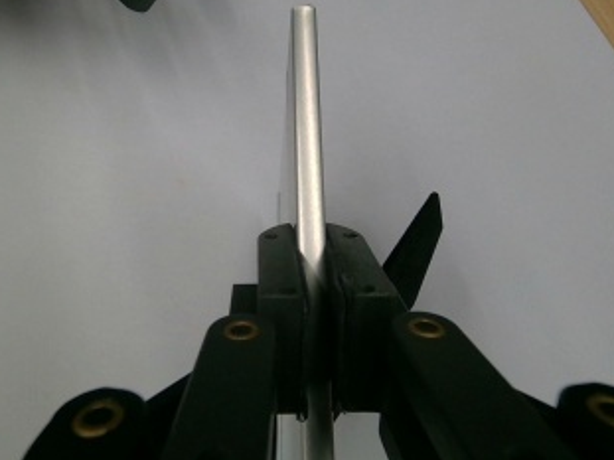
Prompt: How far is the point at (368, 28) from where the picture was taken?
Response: 33.5 cm

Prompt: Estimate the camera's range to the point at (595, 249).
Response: 30.1 cm

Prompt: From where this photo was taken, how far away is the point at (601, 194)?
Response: 31.3 cm

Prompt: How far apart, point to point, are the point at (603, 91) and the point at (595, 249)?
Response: 12.5 cm

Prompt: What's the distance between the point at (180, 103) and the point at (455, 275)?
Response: 22.4 cm

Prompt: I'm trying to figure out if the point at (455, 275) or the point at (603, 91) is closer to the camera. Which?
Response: The point at (455, 275)

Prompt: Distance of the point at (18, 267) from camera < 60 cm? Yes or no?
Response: Yes

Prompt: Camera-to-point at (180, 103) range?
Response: 30.5 cm

